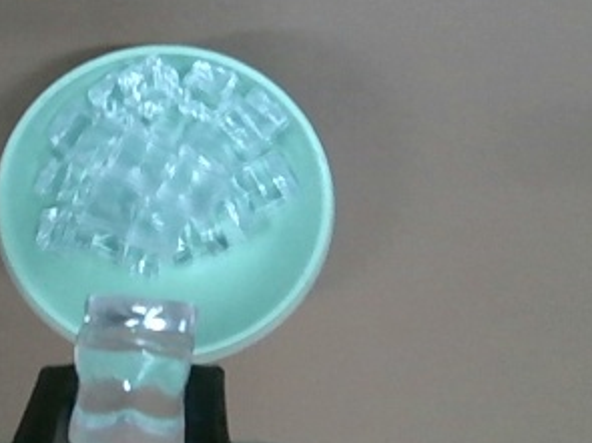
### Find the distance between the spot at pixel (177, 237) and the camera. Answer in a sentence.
The spot at pixel (177, 237) lies at roughly 34.6 centimeters from the camera.

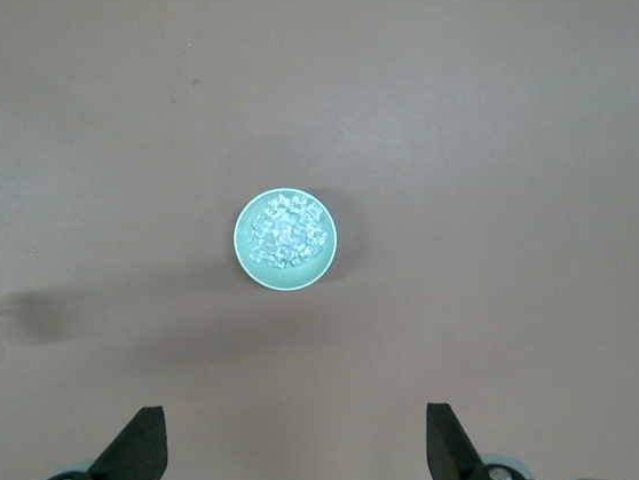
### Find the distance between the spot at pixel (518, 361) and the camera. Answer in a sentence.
The spot at pixel (518, 361) lies at roughly 64.3 centimeters from the camera.

